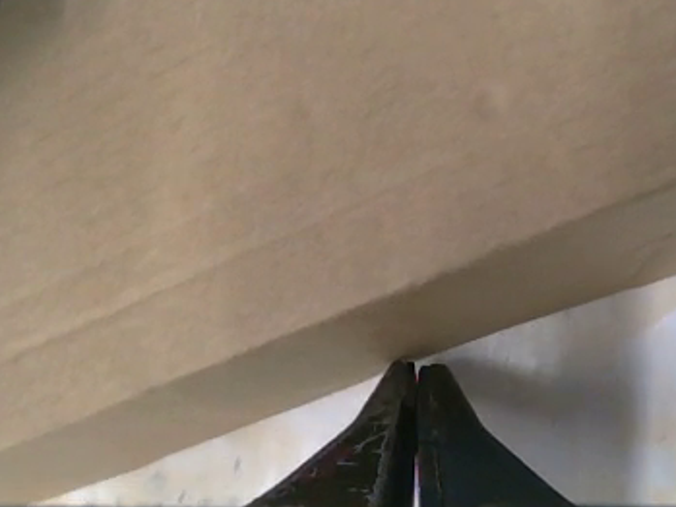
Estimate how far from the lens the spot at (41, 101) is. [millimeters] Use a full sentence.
Looking through the camera, the spot at (41, 101) is about 118mm away.
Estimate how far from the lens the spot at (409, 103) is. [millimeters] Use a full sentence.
Looking through the camera, the spot at (409, 103) is about 94mm away.
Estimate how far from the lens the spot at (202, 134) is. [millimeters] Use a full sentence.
Looking through the camera, the spot at (202, 134) is about 105mm away.
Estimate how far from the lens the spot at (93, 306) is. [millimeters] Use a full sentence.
Looking through the camera, the spot at (93, 306) is about 110mm away.
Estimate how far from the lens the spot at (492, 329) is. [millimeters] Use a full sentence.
Looking through the camera, the spot at (492, 329) is about 143mm away.
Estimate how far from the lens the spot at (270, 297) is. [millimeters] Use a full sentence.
Looking through the camera, the spot at (270, 297) is about 99mm away.
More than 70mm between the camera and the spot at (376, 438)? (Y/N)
Y.
